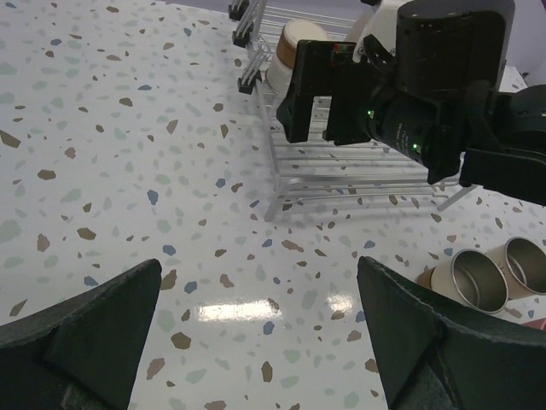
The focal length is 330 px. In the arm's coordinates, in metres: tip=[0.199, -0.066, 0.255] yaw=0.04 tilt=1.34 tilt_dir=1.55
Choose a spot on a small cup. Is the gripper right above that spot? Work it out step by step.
Small cup: at (469, 278)
Where the gripper would land: (211, 336)
Error right in the image: about 0.327 m
Error up in the image: about 0.077 m
Image right, in the arm's axes = (cos(yaw), sin(yaw)) = (cos(0.04), sin(0.04)) = (0.999, 0.040)
Image up, in the arm's axes = (-sin(yaw), cos(yaw)) = (-0.040, 0.999)
Move = error right * image right + error up * image up = 0.327 * (0.999, 0.040) + 0.077 * (-0.040, 0.999) = (0.324, 0.090) m
Target = tip + move = (0.199, -0.066) + (0.324, 0.090) = (0.523, 0.024) m
Length of the move = sqrt(0.324^2 + 0.090^2) = 0.336 m
Lined up (within 0.02 m)? 0.336 >= 0.02, so no
